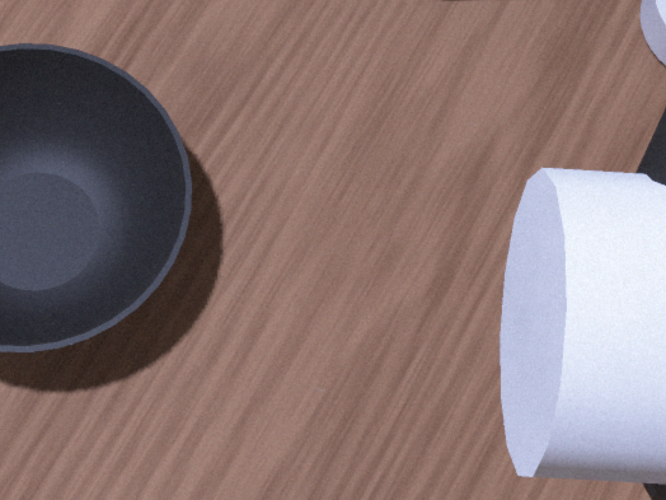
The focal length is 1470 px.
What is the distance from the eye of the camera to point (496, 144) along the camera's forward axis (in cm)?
78.6

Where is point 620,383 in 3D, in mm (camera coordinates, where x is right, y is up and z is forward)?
(50, -23, 257)

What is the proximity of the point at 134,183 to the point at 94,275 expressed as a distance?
0.05 m

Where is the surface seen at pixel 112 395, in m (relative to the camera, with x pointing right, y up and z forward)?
(-0.109, -0.072, 0.721)

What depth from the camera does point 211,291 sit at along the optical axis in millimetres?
743

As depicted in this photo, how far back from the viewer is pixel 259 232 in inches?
29.80

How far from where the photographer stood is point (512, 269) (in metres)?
0.30

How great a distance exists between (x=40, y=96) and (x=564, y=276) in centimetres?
52.7

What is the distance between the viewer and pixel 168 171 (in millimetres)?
723

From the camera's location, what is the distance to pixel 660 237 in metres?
0.26

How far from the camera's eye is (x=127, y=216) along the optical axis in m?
0.74

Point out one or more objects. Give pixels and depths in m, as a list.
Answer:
- bowl [23, 197]: 0.748 m

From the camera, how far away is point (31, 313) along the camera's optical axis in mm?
723
